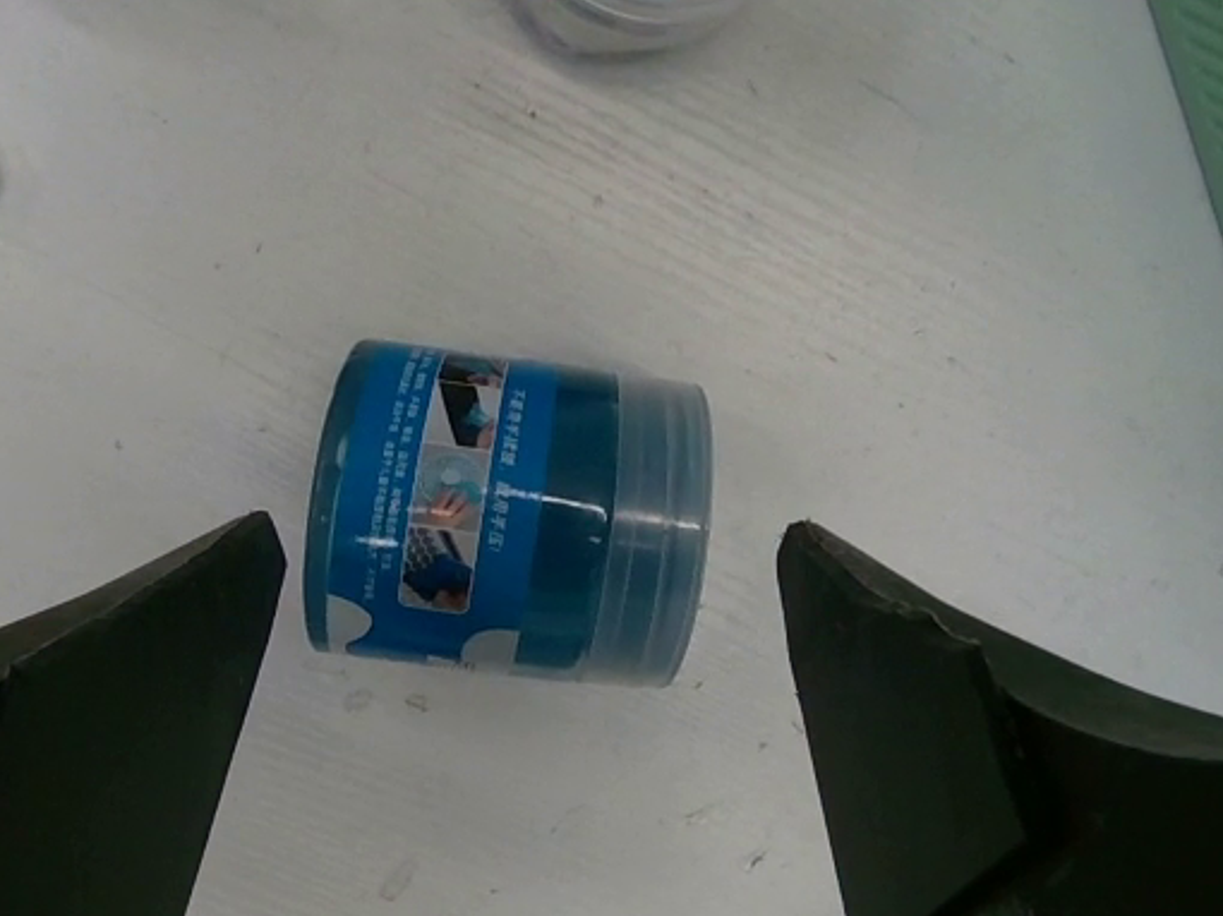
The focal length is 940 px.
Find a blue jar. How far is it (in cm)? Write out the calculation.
Pixel: (514, 543)
Endpoints: (313, 491), (706, 540)
Apparent size = sqrt((706 - 313)**2 + (540 - 491)**2) = 396 px
Actual size ~ 6.9 cm
Distance from the camera = focal length * actual size / apparent size = 940 * 6.9 / 396 = 16.4 cm
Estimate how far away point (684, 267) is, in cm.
21.9
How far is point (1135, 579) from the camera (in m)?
0.239
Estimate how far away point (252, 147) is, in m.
0.211
